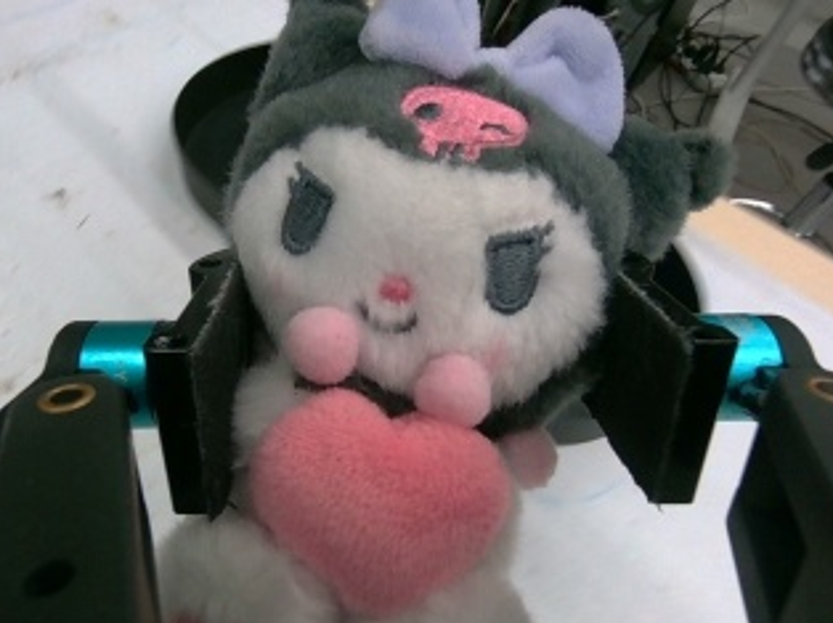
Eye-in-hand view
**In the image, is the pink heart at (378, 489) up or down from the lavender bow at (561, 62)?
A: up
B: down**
B

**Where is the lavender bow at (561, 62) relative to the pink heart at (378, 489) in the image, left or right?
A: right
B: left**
A

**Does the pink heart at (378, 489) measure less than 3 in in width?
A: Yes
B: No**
A

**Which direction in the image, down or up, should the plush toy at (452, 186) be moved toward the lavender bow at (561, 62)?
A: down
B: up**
B

